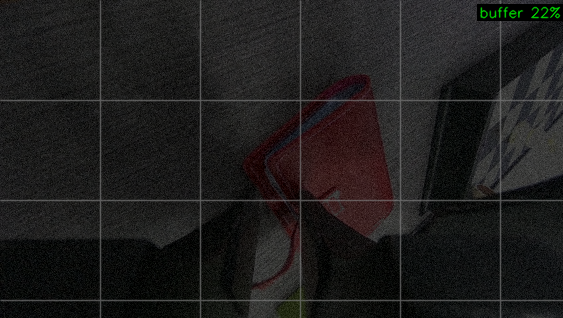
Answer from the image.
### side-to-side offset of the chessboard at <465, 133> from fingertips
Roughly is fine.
16cm to the right

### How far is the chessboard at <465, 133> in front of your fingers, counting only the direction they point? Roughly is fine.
approximately 9cm

